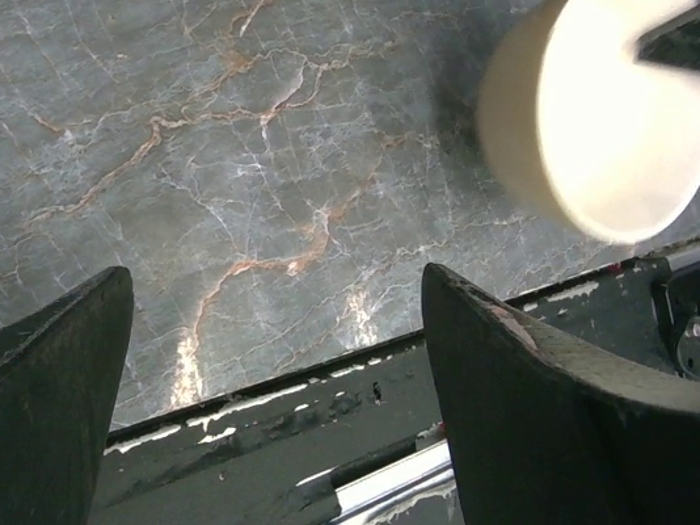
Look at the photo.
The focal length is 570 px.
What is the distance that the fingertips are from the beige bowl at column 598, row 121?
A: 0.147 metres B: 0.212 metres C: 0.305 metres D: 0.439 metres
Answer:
B
